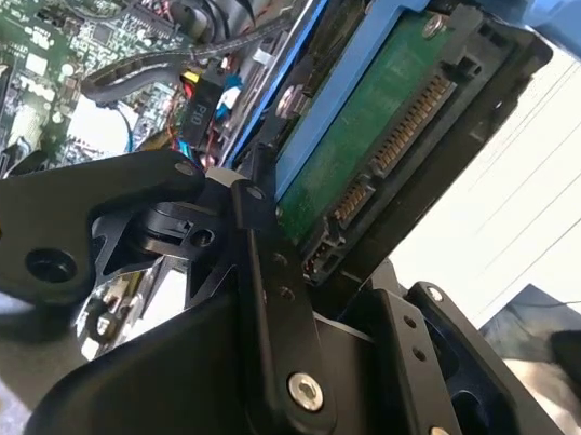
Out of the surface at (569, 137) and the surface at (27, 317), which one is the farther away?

surface at (569, 137)

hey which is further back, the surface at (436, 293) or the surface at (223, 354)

surface at (436, 293)

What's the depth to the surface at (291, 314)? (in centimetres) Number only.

8

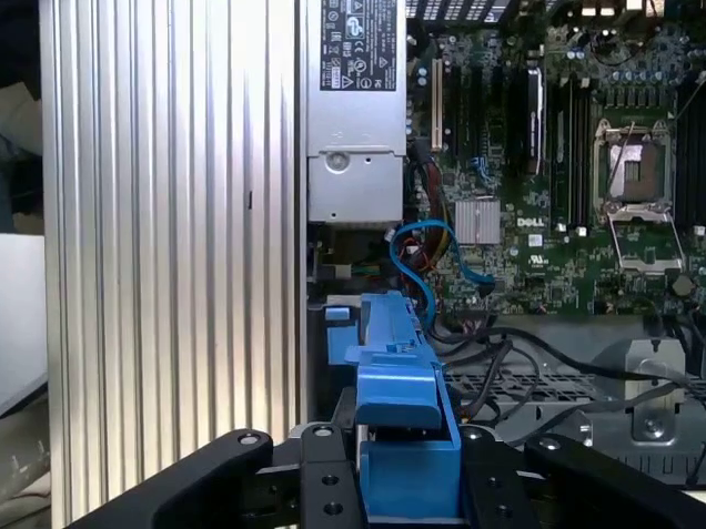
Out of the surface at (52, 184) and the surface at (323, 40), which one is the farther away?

surface at (52, 184)

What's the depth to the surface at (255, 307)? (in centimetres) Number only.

46

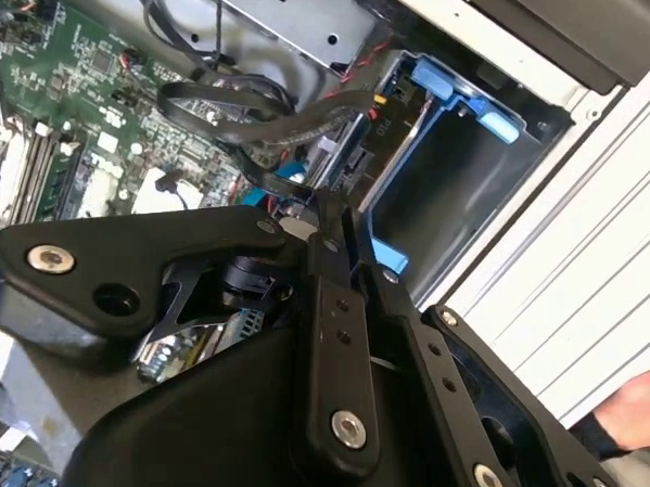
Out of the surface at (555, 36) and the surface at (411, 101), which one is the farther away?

surface at (411, 101)

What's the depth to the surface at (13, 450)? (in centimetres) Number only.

33

